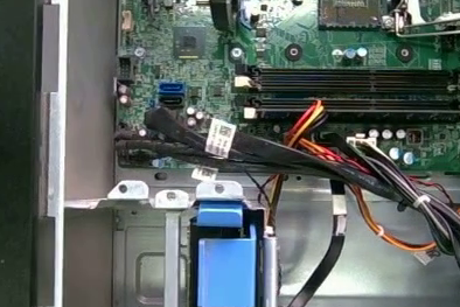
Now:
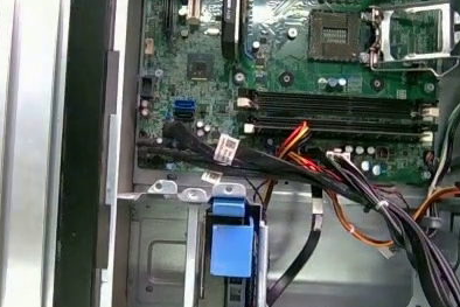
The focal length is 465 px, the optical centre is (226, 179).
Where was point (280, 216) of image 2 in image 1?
[294, 219]
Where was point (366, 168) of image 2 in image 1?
[395, 156]
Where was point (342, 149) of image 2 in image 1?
[366, 134]
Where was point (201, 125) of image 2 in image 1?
[192, 112]
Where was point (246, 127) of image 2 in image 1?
[247, 112]
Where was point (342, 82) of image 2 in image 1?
[362, 53]
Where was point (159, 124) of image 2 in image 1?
[142, 113]
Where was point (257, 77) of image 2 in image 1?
[258, 52]
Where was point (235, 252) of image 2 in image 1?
[230, 275]
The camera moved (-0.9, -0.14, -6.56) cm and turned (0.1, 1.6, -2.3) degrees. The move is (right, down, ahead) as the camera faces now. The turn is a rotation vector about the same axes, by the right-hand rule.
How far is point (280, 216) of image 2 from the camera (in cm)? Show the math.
Same point in image 1: (294, 219)
Lens distortion: small
Corrected for the turn = (294, 219) rotated by (-0.1, -1.6, 2.3) degrees = (279, 222)
Disparity in y = 222 - 216 = 6 px, too small to triangulate
Depth by eye ≈ 39.5 cm
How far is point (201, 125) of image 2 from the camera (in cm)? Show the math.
Same point in image 1: (192, 112)
Lens distortion: small
Corrected for the turn = (192, 112) rotated by (-0.1, -1.6, 2.3) degrees = (182, 111)
Disparity in x = 182 - 201 = -19 px
Pixels from centre = 182 - 226 = -44 px
Depth = (focal length · move right - pixels from centre · move ahead) / disparity = (465 · (-0.9) - (-44) · (-6.56)) / (-19) = (-418.5 - 288.64) / (-19) = -707.14 / (-19) = 37.2 cm
